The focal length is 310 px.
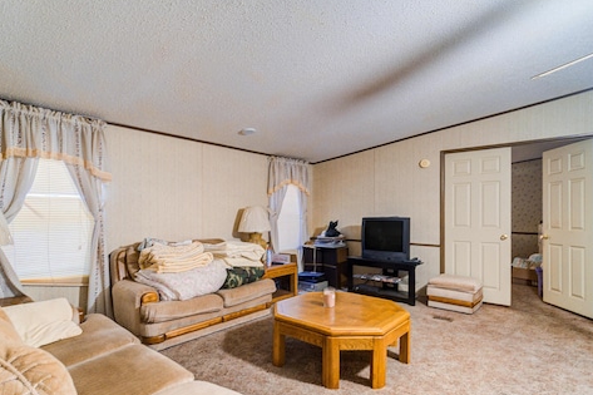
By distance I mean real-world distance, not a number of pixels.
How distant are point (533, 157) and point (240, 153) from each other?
5.14 metres

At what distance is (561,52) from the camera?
101 inches

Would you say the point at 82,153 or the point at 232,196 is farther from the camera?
the point at 232,196

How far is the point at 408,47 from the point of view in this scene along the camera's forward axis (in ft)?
7.50

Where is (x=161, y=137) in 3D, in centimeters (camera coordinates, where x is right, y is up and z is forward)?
(-159, 69, 362)

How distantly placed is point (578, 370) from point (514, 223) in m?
4.32

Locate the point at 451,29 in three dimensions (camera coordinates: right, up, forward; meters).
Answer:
(1.03, 1.10, 2.14)

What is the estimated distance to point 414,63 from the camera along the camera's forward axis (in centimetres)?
252

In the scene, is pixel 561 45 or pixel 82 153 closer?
pixel 561 45

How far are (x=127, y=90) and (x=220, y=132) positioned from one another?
4.11ft

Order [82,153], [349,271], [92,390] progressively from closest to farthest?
[92,390], [82,153], [349,271]

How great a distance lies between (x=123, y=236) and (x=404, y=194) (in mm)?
3758

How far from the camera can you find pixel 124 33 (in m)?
1.88

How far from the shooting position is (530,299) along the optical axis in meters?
4.19

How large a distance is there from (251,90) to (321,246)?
111 inches

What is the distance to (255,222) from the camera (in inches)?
166

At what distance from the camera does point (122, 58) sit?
2118 mm

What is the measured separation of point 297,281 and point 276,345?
2186 mm

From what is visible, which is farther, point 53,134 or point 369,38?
point 53,134

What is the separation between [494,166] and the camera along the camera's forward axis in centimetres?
400

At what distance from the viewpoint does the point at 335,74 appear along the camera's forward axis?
257 cm

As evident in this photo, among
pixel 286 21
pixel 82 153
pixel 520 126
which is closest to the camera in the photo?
pixel 286 21

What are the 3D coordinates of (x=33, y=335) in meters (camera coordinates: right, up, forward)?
(-1.54, -0.81, 1.72)
